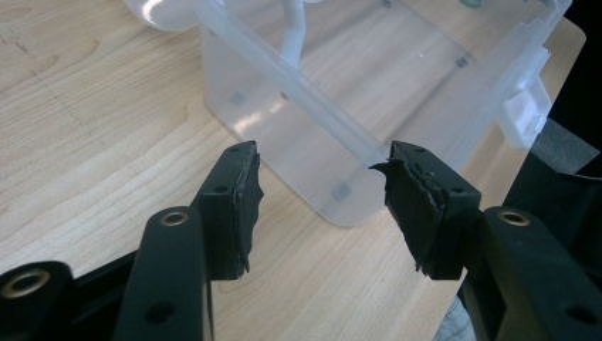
**Where along the depth axis is pixel (328, 178), counting from the camera, in millimetres? A rough figure will do. Say it as you would aloud.**
Two hundred ten millimetres.

**Pixel (216, 304) — depth, in millimetres? A rough figure will do. Say it as you would aloud.**
One hundred ninety-three millimetres.

**Checking: how far is the box at (341, 206) from my camera right now, in millimetres? A rough figure will do. Say it as you would aloud. (Use "none" if it's out of view.)**
Two hundred thirty-two millimetres.

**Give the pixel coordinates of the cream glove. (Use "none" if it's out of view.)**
none

